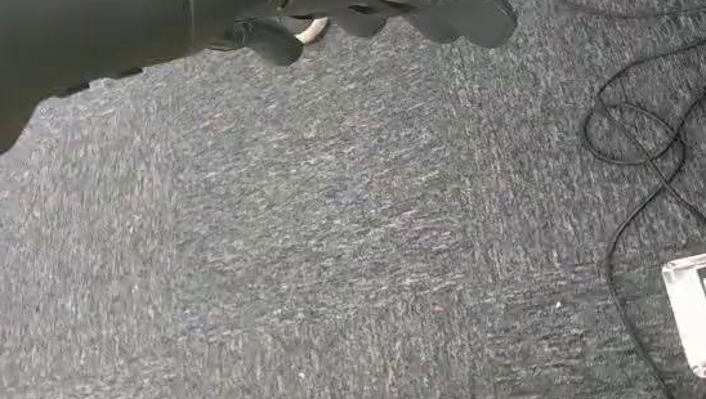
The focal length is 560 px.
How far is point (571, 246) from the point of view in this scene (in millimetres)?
604

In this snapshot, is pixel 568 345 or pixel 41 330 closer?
pixel 568 345

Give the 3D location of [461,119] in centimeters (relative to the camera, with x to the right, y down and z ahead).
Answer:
(14.2, -10.4, 72.3)

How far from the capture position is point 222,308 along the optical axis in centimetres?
84.5

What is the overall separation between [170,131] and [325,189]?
37.8 centimetres

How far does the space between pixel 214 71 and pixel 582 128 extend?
0.64m

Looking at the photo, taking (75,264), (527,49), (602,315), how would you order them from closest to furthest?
(602,315), (527,49), (75,264)

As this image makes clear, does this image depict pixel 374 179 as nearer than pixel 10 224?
Yes

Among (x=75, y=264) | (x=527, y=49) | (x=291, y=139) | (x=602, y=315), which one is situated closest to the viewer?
(x=602, y=315)

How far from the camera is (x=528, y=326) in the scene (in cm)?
60.3

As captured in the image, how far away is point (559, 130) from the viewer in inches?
25.64

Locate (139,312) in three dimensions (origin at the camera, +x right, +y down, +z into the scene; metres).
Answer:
(-0.353, 0.188, 0.940)

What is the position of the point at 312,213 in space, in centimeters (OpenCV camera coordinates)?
(-5.7, 2.0, 80.2)

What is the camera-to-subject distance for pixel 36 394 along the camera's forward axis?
3.368 feet

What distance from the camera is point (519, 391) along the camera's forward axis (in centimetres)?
58.7

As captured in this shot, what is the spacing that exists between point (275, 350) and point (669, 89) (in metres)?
0.59

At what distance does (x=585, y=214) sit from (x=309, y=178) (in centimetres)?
38.8

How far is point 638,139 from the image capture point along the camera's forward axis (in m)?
0.60

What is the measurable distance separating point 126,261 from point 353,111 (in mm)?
495

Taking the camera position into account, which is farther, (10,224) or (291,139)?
(10,224)

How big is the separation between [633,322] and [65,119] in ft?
3.82

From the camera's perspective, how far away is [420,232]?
70.4cm

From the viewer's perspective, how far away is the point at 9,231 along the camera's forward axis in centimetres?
122.1
